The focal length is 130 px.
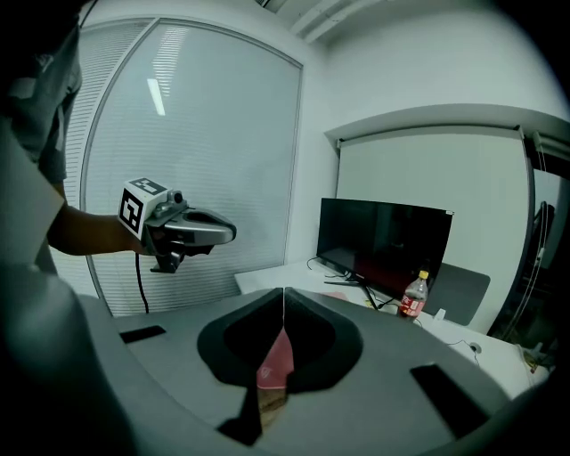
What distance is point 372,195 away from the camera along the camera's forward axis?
80.4 cm

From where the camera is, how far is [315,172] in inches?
37.37

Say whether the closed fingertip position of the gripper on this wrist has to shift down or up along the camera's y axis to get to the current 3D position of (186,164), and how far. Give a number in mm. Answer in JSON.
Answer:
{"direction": "up", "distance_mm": 332}

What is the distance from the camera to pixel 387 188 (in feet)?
2.36

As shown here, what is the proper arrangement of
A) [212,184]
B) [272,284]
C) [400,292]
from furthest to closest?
[272,284], [212,184], [400,292]

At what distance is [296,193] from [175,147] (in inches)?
28.51

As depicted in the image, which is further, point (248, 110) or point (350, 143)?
point (350, 143)

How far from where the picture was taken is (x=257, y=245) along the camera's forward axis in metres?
0.78

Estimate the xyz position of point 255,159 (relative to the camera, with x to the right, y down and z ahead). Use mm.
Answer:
(-171, -359, 687)

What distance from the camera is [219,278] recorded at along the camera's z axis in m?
0.68

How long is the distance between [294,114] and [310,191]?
1.838 ft

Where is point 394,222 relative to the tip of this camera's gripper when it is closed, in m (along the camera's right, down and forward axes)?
(0.431, -0.065, 0.342)

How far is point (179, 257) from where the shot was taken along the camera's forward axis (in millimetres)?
188

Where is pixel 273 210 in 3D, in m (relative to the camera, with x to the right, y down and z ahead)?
(-0.076, -0.089, 0.810)

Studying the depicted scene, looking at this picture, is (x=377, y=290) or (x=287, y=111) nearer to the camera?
(x=377, y=290)

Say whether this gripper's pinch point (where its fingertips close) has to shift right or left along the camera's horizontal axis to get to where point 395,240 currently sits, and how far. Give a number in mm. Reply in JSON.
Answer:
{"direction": "right", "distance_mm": 439}

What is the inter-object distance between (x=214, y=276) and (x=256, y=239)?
12.43 inches

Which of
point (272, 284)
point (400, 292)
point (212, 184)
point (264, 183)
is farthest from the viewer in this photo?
point (264, 183)

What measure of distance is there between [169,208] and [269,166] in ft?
2.14

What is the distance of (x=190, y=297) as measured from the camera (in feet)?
1.95

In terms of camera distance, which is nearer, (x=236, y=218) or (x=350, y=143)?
(x=236, y=218)

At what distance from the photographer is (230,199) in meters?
0.65

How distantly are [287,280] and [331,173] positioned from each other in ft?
2.96

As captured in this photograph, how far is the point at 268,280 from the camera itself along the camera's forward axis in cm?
69.2

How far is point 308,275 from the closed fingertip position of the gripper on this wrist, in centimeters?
74.9

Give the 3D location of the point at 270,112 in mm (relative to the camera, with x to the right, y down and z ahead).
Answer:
(-97, -685, 676)

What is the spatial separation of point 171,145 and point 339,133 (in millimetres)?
1097
